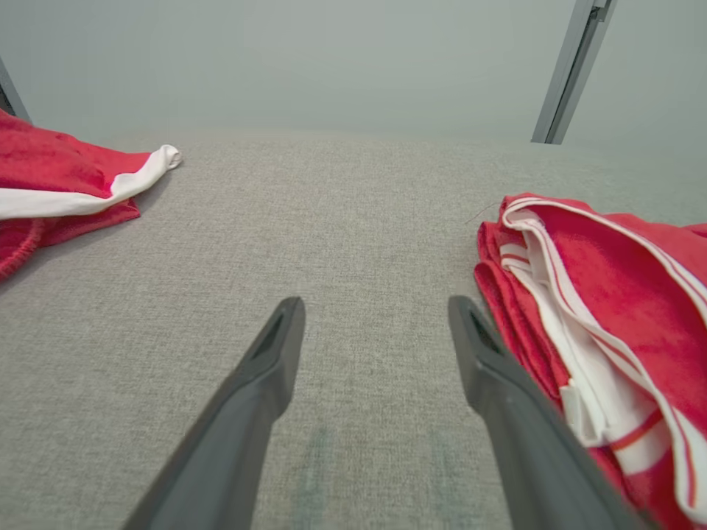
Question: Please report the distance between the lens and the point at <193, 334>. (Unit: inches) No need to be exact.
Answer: Looks like 7 in.

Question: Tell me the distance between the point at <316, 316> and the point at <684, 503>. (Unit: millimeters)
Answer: approx 157 mm

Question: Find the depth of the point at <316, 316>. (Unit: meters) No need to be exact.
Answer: About 0.19 m from the camera.

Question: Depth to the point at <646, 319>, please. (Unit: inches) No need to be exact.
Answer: I'd say 6 in.

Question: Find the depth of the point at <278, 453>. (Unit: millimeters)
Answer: Roughly 140 mm from the viewpoint.

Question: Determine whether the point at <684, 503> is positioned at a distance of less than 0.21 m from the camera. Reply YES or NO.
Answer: YES.

